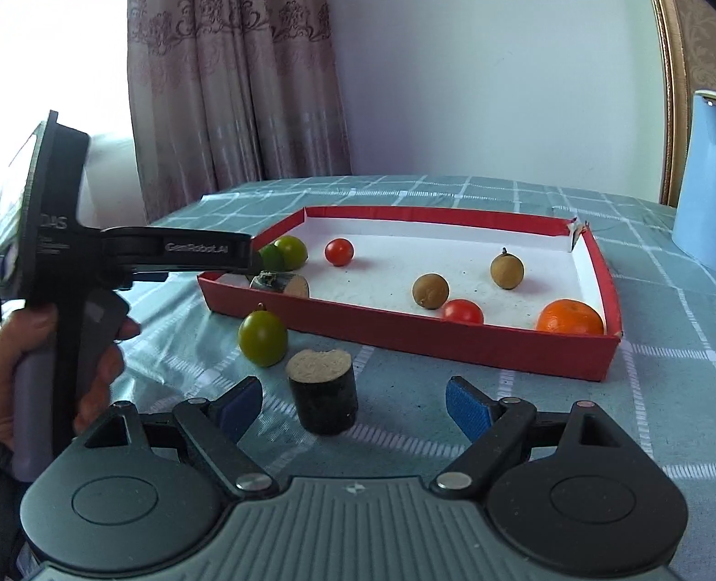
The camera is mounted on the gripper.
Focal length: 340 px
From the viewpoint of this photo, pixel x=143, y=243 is 0.143 m away.
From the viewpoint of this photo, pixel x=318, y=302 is 0.216 m away.
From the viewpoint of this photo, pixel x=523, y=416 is 0.079 m away.
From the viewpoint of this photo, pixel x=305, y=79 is 1.154 m away.
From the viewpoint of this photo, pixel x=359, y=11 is 1.016 m away.
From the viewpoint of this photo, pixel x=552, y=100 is 0.812 m away.
